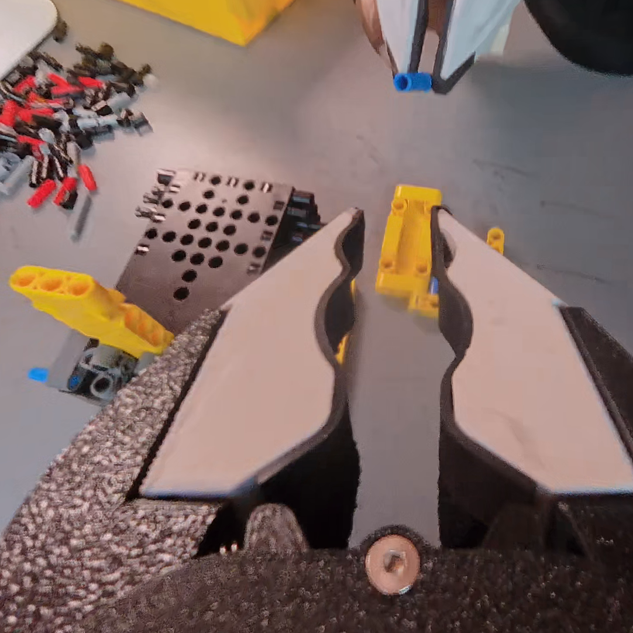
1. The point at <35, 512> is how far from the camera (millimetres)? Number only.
72
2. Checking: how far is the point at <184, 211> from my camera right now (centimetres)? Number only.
22.2
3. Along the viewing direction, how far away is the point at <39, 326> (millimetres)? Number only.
237
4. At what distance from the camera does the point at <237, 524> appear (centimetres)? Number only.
6.9
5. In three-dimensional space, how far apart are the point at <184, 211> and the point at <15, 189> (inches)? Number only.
4.2
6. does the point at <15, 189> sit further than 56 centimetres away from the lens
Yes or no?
no
